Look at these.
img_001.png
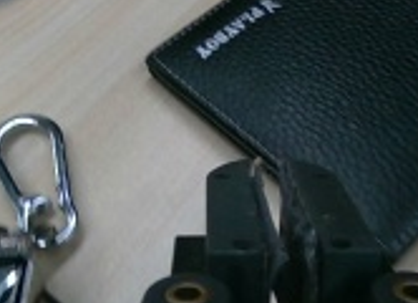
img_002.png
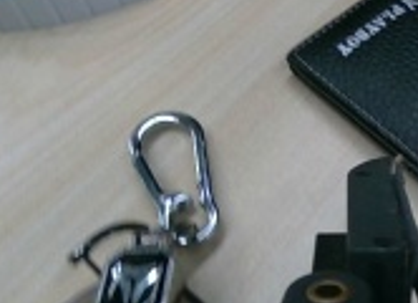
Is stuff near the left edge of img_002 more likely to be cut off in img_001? yes
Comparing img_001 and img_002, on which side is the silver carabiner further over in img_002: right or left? right
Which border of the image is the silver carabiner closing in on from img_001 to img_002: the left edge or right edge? right edge
